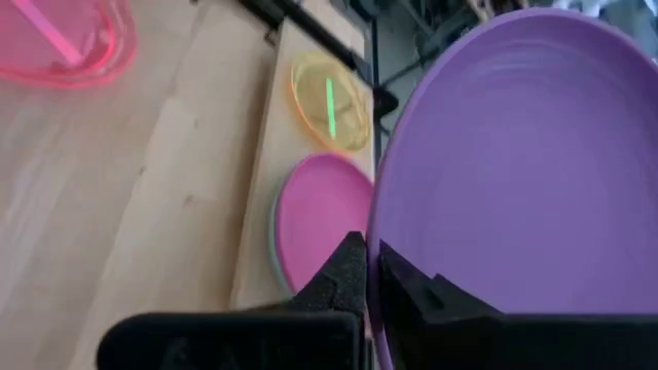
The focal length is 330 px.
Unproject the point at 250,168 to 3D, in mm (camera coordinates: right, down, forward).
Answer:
(-93, -22, 394)

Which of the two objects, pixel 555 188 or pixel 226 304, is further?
pixel 226 304

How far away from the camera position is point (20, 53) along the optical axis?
263mm

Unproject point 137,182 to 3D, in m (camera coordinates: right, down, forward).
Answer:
(-0.173, -0.004, 0.298)

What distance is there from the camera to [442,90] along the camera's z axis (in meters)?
0.12

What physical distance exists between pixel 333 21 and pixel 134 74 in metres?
0.42

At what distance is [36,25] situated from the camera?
10.91 inches

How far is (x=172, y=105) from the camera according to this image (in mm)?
346

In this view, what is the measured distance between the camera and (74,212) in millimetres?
258

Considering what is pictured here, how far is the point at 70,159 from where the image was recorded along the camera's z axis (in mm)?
267

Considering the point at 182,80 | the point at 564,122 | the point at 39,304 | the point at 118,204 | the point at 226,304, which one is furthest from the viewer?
the point at 182,80

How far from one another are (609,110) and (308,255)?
258mm

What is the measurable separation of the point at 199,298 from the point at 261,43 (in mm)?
350

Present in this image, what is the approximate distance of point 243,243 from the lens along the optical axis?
1.028 ft

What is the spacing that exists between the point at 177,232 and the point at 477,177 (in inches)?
10.70

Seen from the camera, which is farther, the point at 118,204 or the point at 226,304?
the point at 226,304

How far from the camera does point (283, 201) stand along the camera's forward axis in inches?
11.94

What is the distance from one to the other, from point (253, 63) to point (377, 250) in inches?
16.50

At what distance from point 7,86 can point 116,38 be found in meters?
0.10

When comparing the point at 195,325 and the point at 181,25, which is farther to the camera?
the point at 181,25

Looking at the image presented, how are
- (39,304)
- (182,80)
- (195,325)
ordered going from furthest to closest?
(182,80)
(39,304)
(195,325)

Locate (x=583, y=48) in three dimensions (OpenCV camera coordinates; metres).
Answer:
(0.109, -0.059, 0.141)

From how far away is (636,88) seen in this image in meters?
0.15
